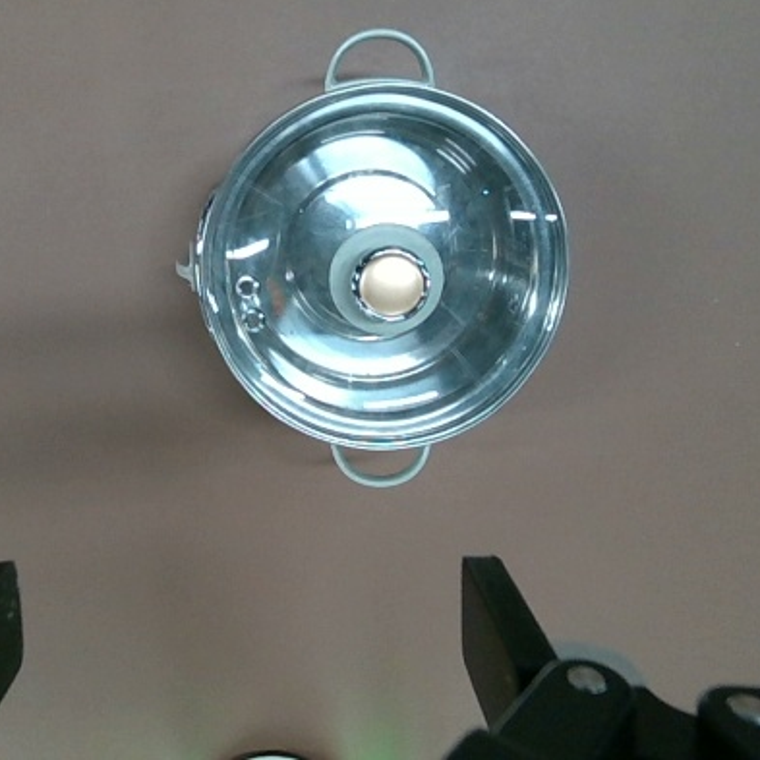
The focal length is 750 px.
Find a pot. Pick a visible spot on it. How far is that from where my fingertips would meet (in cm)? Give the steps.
Where the fingertips would meet: pixel (241, 571), depth: about 16.4 cm
Pot: pixel (387, 283), depth: about 44.1 cm
Forward = object depth - fingertip depth = 44.1 - 16.4 = 27.7 cm
Right of the fingertips: about 6.8 cm
Down from the fingertips: about -6.9 cm
Total distance = sqrt(forward^2 + right^2 + down^2) = sqrt(27.7^2 + 6.8^2 + (-6.9)^2) = 29.3 cm
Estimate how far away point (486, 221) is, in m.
0.562
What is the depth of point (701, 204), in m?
0.611
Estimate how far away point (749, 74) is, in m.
0.594
